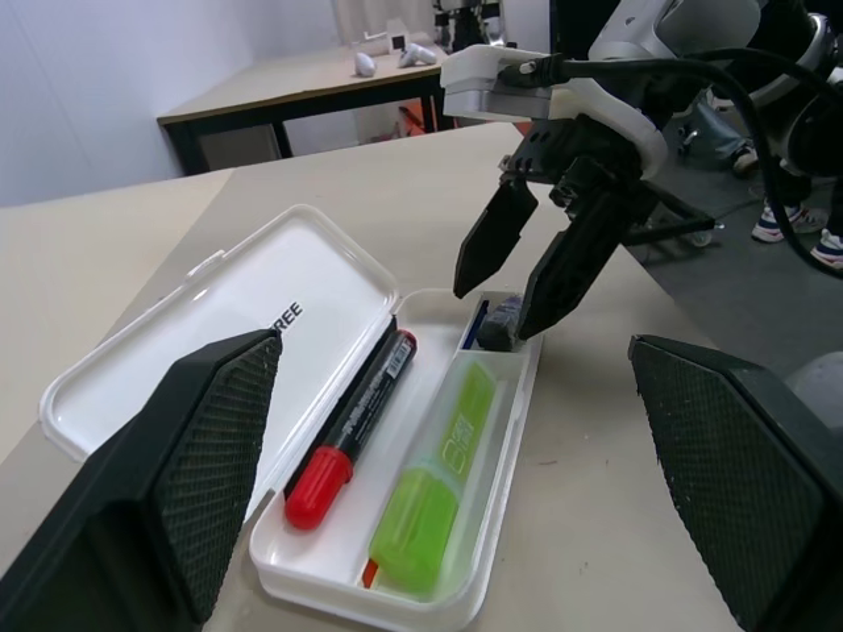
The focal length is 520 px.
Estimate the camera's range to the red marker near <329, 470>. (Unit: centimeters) 22.9 centimeters.
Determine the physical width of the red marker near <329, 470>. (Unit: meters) 0.017 meters.
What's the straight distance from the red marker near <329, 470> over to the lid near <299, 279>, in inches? 4.7 inches.
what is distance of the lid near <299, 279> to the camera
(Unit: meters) 0.302 meters.
